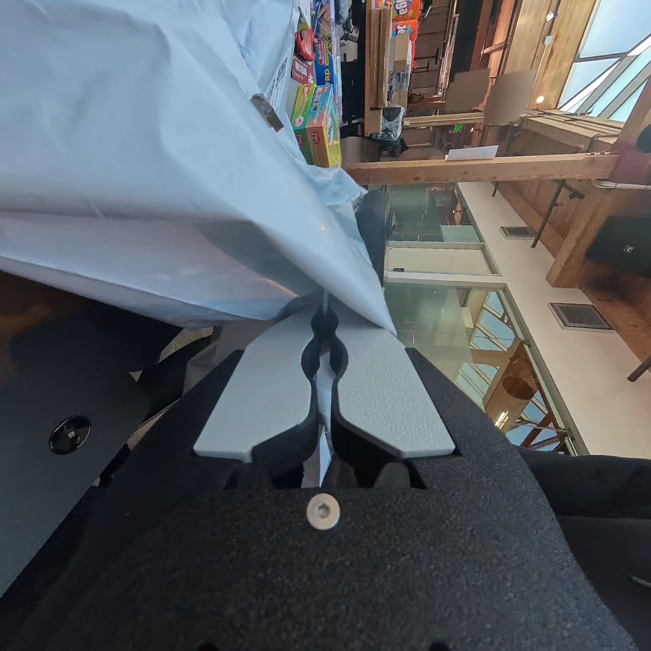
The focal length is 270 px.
- The spot at pixel <21, 497> vs the spot at pixel <122, 486>, which is nearer the lens?
- the spot at pixel <122, 486>
- Tell me the distance from the viewpoint to the spot at pixel <451, 280>.
- about 351.0 centimetres
- How far away does the spot at pixel <548, 165> sit from the point where this was shot?
- about 252.5 centimetres
- distance the spot at pixel <179, 373> and the spot at pixel <21, 497>
- about 54.6 centimetres
